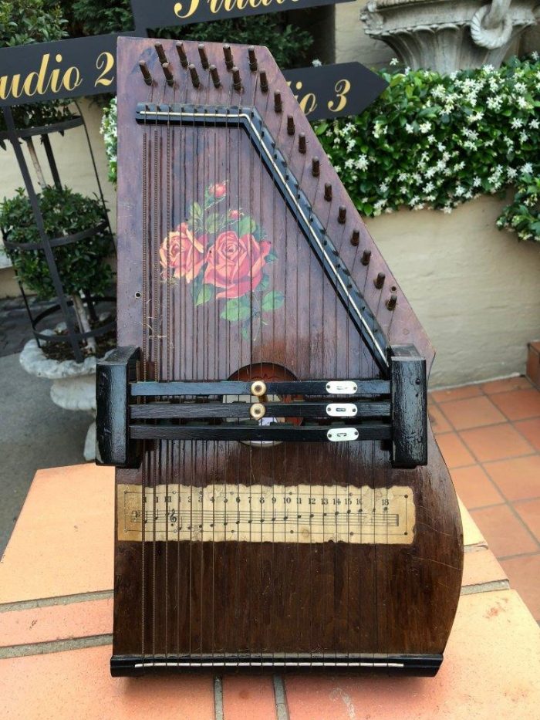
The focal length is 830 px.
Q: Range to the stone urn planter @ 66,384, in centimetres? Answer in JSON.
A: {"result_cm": 154.5}
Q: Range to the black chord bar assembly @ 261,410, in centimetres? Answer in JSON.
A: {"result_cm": 64.0}
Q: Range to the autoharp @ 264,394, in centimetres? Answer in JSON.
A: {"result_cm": 64.7}
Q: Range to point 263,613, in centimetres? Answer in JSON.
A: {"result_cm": 69.7}
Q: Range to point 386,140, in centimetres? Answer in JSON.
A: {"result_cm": 144.8}
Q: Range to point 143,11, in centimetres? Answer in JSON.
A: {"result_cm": 114.7}
